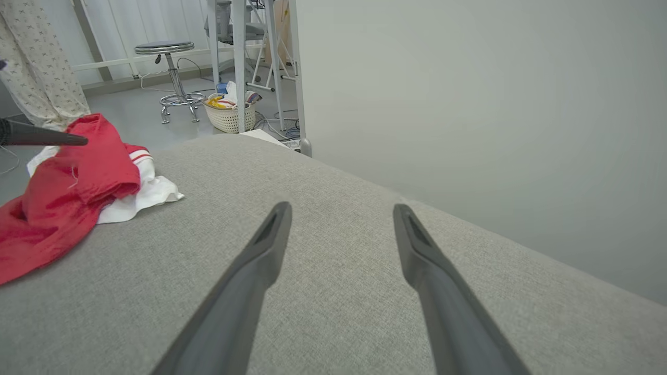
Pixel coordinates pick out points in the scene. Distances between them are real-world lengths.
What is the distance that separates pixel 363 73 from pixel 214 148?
33.6 cm

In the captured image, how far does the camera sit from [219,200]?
31.1cm

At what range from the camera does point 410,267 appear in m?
0.084

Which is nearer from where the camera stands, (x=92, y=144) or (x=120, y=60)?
(x=92, y=144)

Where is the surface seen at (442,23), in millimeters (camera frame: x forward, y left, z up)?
(396, -174, 258)

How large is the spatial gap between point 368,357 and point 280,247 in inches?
4.88

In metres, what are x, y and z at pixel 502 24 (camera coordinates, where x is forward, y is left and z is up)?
(0.346, -0.237, 0.227)

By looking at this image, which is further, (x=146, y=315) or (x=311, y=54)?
(x=311, y=54)

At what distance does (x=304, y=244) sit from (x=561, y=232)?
0.428 meters

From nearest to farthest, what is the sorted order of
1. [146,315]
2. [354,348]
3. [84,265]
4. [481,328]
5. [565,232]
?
[481,328], [354,348], [146,315], [84,265], [565,232]

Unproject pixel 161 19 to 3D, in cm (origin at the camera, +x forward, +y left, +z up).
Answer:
(239.4, 166.3, 162.4)

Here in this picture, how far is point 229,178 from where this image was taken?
1.174ft

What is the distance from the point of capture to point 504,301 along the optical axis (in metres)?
0.199

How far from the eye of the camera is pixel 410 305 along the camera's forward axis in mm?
195

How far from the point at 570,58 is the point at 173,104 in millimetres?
1868

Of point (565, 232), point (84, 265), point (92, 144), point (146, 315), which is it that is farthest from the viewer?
point (565, 232)

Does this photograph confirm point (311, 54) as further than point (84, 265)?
Yes

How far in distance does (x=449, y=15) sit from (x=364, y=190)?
12.02 inches

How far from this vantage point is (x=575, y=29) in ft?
0.978

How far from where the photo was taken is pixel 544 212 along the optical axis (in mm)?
410

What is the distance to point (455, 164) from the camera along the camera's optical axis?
1.579 feet

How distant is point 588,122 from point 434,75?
0.227m

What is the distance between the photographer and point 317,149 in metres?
0.762
